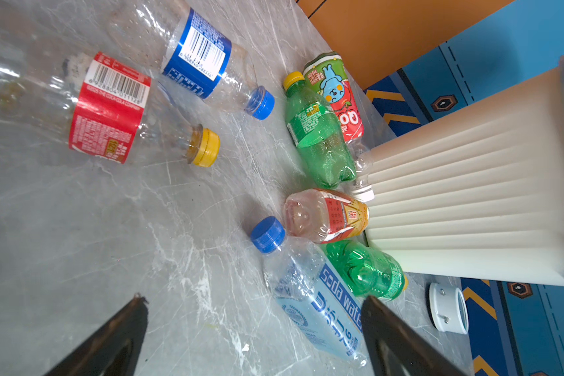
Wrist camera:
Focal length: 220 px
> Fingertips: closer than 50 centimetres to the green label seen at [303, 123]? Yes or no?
Yes
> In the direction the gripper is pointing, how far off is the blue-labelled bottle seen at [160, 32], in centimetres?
13.8 centimetres ahead.
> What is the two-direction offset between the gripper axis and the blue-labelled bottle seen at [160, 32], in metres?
Move the gripper 0.069 metres to the left and 0.107 metres up.
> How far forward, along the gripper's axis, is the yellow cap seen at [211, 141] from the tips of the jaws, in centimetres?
It's 11.4 centimetres.
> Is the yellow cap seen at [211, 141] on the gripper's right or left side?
From what I can see, left.
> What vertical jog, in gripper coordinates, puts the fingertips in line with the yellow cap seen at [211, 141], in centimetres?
In gripper coordinates, the vertical correction needed to align with the yellow cap seen at [211, 141] is 3.5 centimetres up.
